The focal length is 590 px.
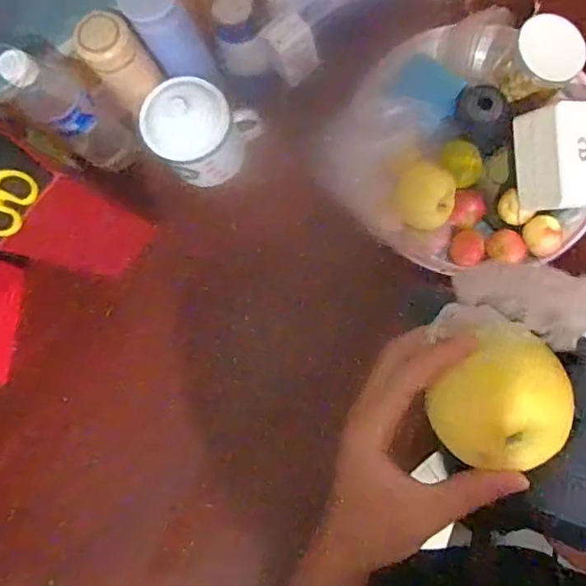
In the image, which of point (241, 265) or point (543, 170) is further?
point (241, 265)

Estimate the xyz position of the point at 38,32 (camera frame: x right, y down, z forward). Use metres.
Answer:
(-0.255, -0.270, 0.644)

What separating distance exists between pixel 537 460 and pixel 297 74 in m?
0.577

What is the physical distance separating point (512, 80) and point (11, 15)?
20.94 inches

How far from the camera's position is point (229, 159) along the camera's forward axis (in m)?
0.744

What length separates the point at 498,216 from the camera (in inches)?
27.13

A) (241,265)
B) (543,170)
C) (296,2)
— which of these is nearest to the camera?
(543,170)

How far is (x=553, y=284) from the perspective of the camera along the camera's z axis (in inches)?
9.97

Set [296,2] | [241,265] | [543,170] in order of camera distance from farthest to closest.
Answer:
[241,265]
[296,2]
[543,170]

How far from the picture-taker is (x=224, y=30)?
726 mm

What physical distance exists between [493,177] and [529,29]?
17.2cm

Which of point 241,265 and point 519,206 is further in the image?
point 241,265

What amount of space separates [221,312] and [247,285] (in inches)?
2.47

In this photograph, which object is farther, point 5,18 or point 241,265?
point 241,265

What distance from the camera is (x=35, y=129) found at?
690mm

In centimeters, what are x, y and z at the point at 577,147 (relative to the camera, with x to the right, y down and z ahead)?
(30.6, -15.6, 58.6)

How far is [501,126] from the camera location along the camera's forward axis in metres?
0.682

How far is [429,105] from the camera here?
27.27 inches

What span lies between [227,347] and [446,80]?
1.533 ft

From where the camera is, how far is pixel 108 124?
0.776 m

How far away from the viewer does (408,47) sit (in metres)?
0.746

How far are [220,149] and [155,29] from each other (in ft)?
0.474

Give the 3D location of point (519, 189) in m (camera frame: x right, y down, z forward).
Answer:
(0.267, -0.121, 0.651)
